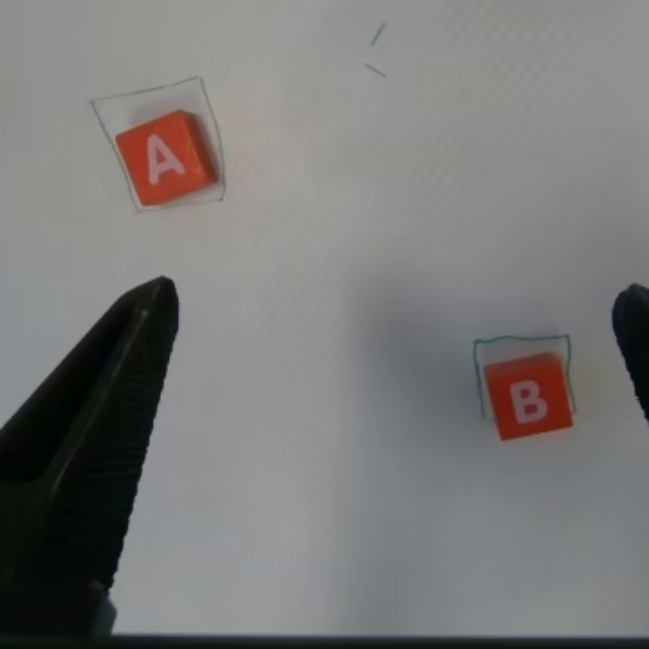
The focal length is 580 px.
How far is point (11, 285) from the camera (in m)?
0.27
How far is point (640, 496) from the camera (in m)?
0.25
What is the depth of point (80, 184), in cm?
25.2
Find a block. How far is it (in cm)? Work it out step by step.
Position in the image: (163, 146)
Edges: (130, 173), (203, 143)
Apparent size = sqrt((203 - 130)**2 + (173 - 143)**2) = 79 px
Actual size ~ 3.2 cm
Distance from the camera = focal length * actual size / apparent size = 580 * 3.2 / 79 = 23.5 cm
